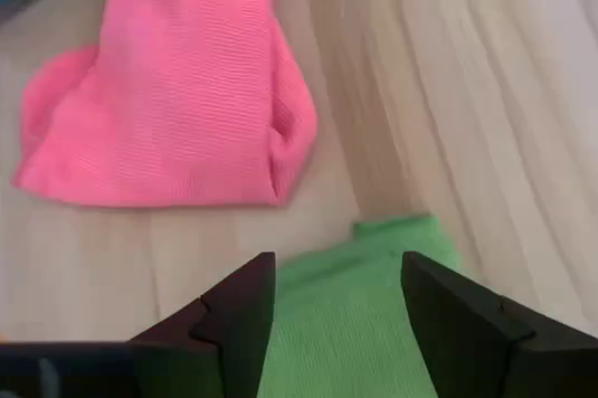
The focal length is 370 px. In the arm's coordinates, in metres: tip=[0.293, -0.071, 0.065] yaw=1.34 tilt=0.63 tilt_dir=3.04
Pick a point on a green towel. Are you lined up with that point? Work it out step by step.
Green towel: pixel (347, 324)
Going straight down, the gripper lands at: (345, 280)
Offset right in the picture ≈ 0.001 m
Offset up in the picture ≈ -0.020 m
Picture right, in the arm's axes = (cos(yaw), sin(yaw)) = (cos(1.34), sin(1.34)) = (0.229, 0.973)
Picture up, in the arm's axes = (-sin(yaw), cos(yaw)) = (-0.973, 0.229)
Move = offset right · picture right + offset up · picture up = 0.001 · (0.229, 0.973) + (-0.020) · (-0.973, 0.229) = (0.020, -0.004) m
Target = tip + move = (0.293, -0.071) + (0.020, -0.004) = (0.313, -0.075) m
Distance to move = √(0.020² + (-0.004)²) = 0.02040 m
Lined up (within 0.02 m)? 0.02040 ≥ 0.02, so no
